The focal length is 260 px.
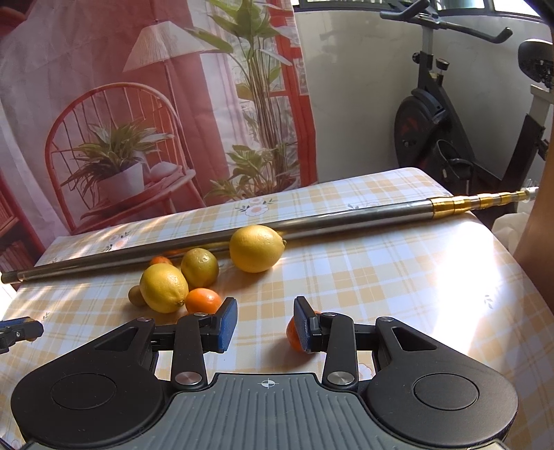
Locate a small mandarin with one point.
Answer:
[294,334]

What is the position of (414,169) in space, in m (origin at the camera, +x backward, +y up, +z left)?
(-0.448, 0.146, -0.302)

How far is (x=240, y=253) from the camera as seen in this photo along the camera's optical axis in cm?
29.0

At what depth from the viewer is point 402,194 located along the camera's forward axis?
1.257 feet

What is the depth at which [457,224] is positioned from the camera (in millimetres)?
297

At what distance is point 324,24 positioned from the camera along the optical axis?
0.912 m

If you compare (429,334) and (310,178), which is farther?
(310,178)

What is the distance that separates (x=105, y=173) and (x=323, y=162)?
1.091 metres

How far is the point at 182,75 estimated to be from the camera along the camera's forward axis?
0.593m

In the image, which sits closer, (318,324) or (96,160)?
(318,324)

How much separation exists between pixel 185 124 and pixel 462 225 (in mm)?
722

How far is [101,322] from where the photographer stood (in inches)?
11.43

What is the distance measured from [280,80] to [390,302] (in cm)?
81.3

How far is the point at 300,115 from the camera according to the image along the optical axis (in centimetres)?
86.4

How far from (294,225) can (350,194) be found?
0.484 ft

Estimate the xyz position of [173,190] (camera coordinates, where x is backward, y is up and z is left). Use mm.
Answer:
(-744, 157, 282)

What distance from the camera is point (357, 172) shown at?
138.1 centimetres

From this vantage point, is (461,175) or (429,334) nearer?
(429,334)
